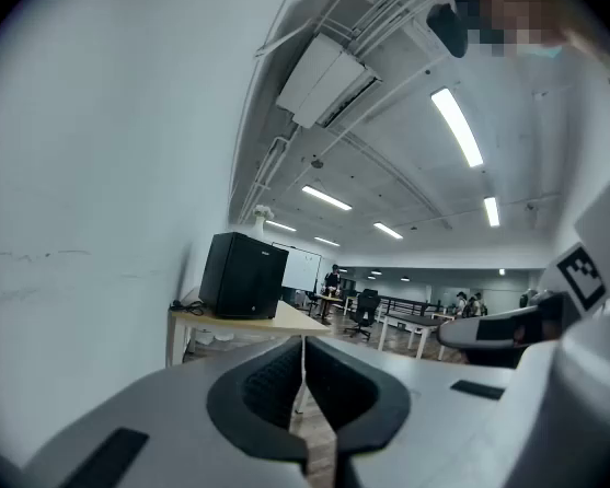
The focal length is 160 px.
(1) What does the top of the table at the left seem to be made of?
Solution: It seems to be made of light-coloured wood or a wood-look board.
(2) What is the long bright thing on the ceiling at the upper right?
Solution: A ceiling light.
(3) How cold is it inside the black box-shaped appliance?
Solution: The photo can't show how cold it is inside.
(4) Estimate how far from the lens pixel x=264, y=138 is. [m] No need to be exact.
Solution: 3.0
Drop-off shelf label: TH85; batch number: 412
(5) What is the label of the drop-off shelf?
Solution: The drop-off shelf label is TH85.
